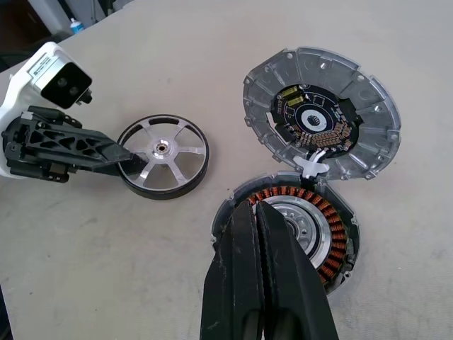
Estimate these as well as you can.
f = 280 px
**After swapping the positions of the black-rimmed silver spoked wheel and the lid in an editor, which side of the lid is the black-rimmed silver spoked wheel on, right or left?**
Right

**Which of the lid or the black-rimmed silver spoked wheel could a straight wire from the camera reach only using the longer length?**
The black-rimmed silver spoked wheel

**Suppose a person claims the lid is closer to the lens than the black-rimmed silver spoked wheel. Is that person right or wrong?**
Right

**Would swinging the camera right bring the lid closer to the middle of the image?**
Yes

